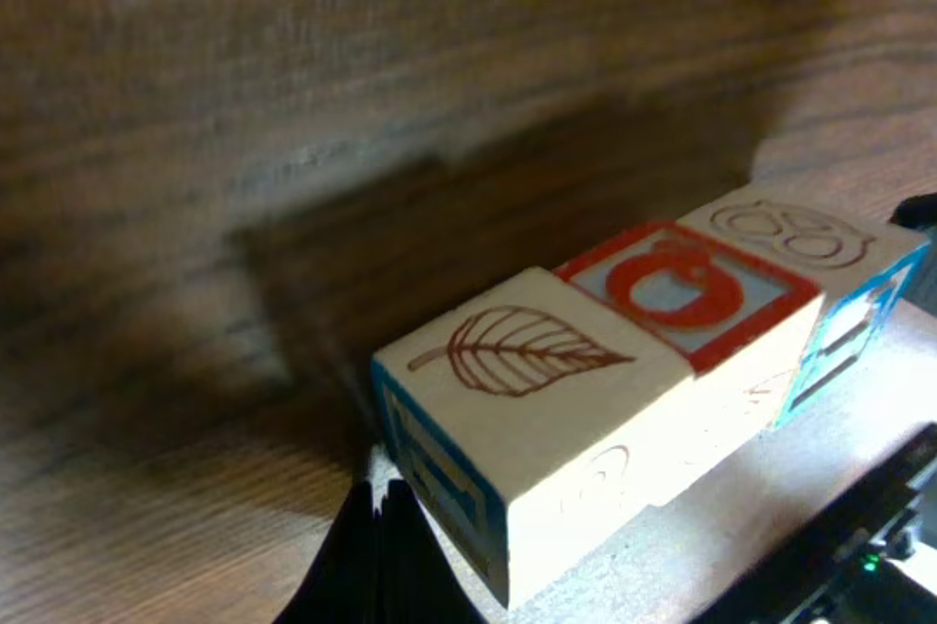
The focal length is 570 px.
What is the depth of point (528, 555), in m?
0.073
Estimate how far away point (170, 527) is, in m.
0.080
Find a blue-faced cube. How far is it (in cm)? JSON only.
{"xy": [856, 253], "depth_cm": 9.4}
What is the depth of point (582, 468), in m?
0.068
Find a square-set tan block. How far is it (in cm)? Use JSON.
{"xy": [535, 390], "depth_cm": 7.2}
